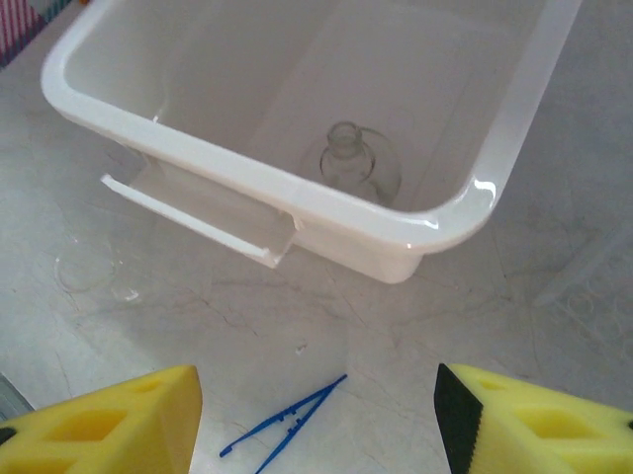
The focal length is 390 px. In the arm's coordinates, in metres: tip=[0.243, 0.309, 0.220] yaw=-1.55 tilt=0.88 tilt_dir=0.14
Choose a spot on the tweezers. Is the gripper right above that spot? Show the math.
Tweezers: pixel (306, 416)
Where the gripper would land: (359, 399)
Offset right in the image: about -0.039 m
Offset up in the image: about -0.011 m
Image right, in the arm's axes = (cos(yaw), sin(yaw)) = (cos(-1.55), sin(-1.55)) = (0.021, -1.000)
Image up, in the arm's axes = (-sin(yaw), cos(yaw)) = (1.000, 0.021)
Move = offset right * image right + offset up * image up = -0.039 * (0.021, -1.000) + (-0.011) * (1.000, 0.021) = (-0.012, 0.039) m
New position = tip + move = (0.243, 0.309) + (-0.012, 0.039) = (0.231, 0.348) m
Distance to move = sqrt((-0.012)^2 + 0.039^2) = 0.041 m
Lined up (within 0.02 m)? 0.041 >= 0.02, so no
